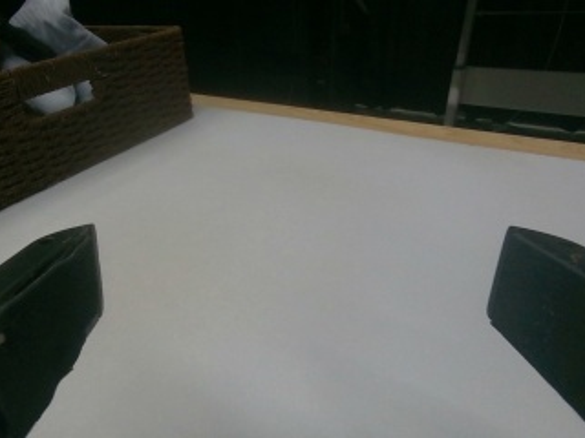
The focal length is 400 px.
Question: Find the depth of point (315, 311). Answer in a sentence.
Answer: As far as I can tell, point (315, 311) is 24.9 cm from the camera.

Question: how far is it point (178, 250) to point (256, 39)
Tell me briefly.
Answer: The 3D distance between point (178, 250) and point (256, 39) comes to 152.9 cm.

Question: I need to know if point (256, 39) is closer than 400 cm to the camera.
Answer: yes

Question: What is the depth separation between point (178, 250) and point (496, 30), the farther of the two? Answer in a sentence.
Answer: The difference in camera distance, point (496, 30) minus point (178, 250), is 131.6 cm.

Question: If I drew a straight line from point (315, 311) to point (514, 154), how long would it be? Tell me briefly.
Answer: Point (315, 311) and point (514, 154) are 29.7 cm apart.

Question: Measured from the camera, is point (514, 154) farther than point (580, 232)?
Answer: yes

